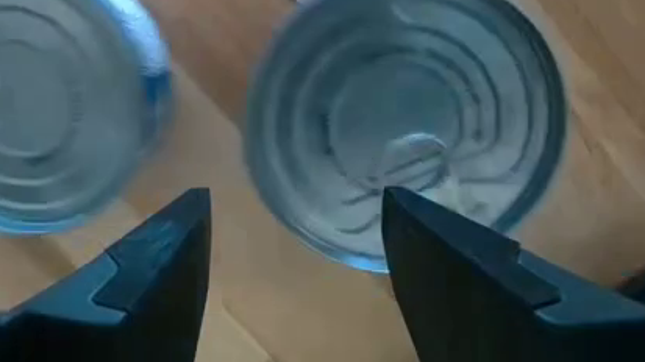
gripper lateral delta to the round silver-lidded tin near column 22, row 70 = 0.081 meters to the left
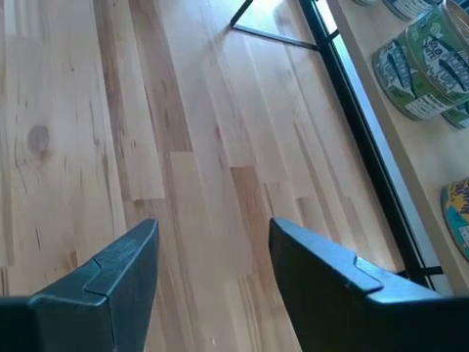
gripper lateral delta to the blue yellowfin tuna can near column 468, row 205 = 0.207 meters to the right
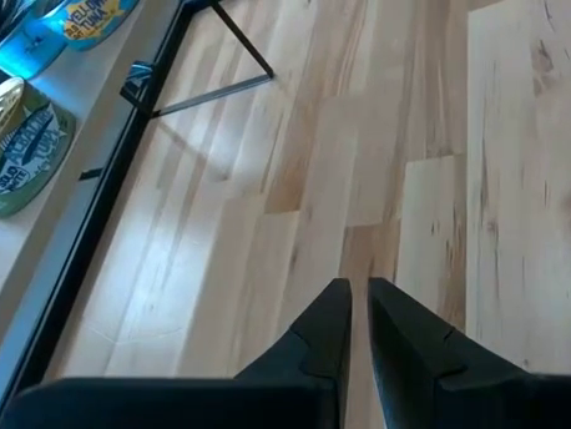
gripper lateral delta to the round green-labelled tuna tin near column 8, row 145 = 0.186 meters to the left
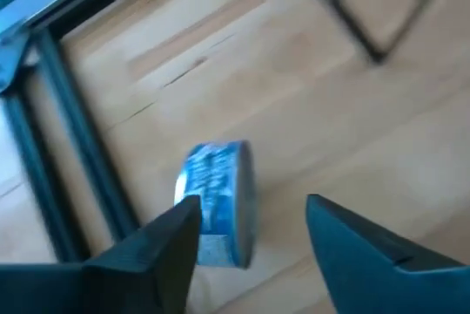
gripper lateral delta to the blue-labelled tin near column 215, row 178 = 0.018 meters to the left
